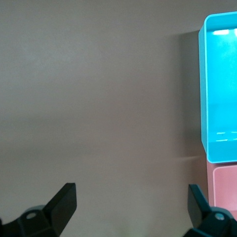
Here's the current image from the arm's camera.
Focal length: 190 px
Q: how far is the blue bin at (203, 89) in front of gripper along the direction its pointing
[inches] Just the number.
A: 11.5
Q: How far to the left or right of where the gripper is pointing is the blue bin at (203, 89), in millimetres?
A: right 146
